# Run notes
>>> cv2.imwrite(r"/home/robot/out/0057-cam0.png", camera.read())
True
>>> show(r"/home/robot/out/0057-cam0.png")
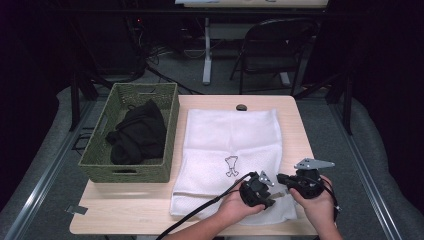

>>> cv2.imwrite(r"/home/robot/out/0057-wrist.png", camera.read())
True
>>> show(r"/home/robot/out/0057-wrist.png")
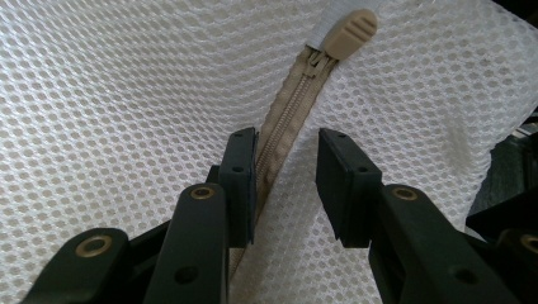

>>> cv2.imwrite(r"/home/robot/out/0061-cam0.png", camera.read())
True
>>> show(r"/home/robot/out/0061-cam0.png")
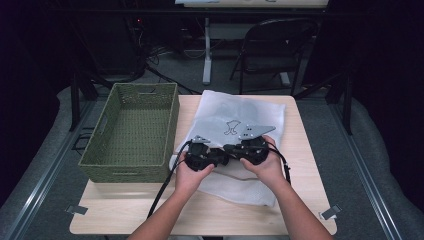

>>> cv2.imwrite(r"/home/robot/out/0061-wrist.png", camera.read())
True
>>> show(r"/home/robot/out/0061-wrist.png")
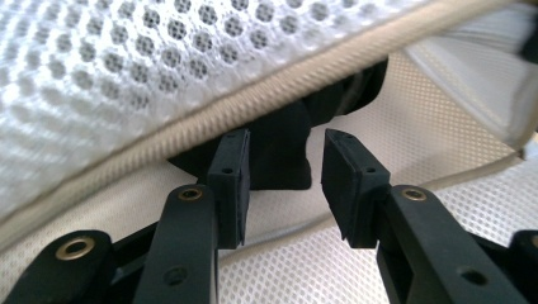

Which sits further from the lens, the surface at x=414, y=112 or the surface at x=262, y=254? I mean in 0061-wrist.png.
The surface at x=414, y=112 is deeper.
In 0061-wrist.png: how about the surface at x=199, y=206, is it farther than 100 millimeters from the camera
nope
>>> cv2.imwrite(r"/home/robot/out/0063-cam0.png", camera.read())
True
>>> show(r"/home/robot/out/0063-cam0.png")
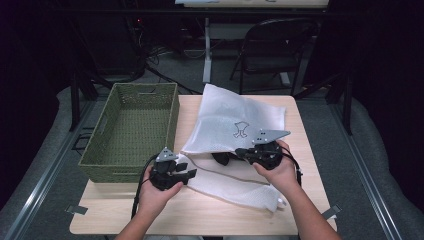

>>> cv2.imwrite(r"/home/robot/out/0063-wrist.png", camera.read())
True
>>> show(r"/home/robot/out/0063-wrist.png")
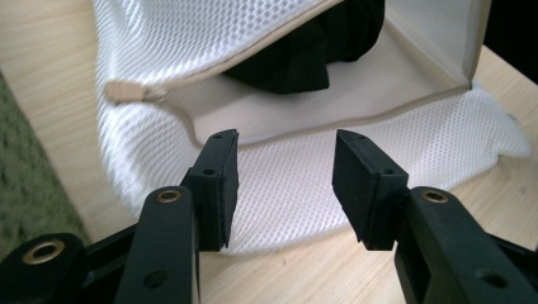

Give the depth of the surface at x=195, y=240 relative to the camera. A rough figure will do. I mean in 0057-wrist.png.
55 millimeters from the camera.
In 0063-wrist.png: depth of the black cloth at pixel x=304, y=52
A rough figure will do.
I'd say 209 millimeters.
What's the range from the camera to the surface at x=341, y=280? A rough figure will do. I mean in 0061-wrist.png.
Approximately 159 millimeters.
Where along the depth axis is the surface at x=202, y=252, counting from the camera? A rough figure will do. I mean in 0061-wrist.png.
The camera is 53 millimeters from the surface at x=202, y=252.
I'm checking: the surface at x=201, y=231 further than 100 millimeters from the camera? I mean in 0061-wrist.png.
nope
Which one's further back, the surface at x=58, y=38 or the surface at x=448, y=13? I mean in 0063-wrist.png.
The surface at x=448, y=13 is deeper.
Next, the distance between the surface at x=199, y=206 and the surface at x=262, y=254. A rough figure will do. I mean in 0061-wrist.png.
98 millimeters or so.
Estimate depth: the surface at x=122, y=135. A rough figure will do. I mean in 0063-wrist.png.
Roughly 139 millimeters from the viewpoint.
